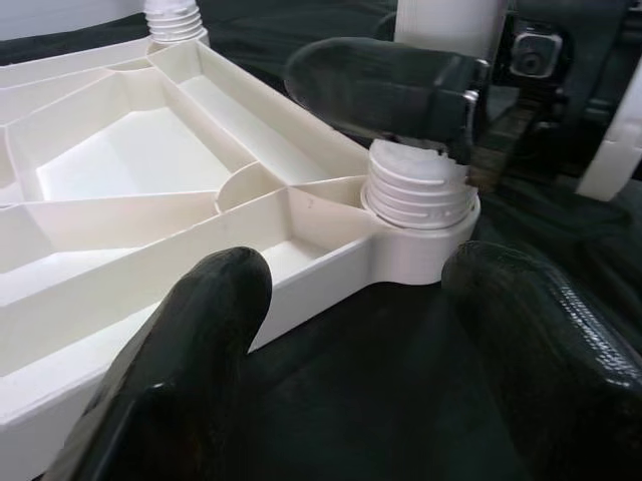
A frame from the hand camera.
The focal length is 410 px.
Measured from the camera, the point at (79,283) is 15.5 cm away.
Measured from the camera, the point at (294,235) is 20.9 cm away.
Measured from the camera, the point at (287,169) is 25.4 cm away.
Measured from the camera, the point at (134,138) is 29.4 cm away.
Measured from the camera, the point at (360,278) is 18.3 cm away.
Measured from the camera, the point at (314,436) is 14.4 cm away.
